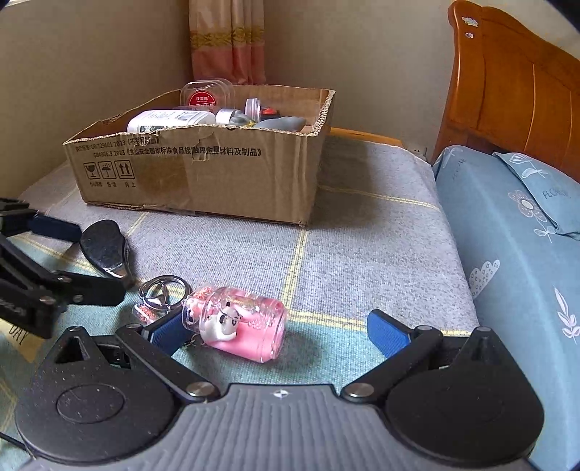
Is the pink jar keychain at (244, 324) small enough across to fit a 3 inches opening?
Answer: Yes.
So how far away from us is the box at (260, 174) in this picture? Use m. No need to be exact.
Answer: Roughly 0.18 metres.
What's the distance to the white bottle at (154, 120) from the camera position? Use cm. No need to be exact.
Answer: Roughly 21 centimetres.
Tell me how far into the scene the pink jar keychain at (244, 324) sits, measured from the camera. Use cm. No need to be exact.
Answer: Roughly 12 centimetres.
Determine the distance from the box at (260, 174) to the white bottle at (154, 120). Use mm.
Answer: Roughly 124 millimetres.
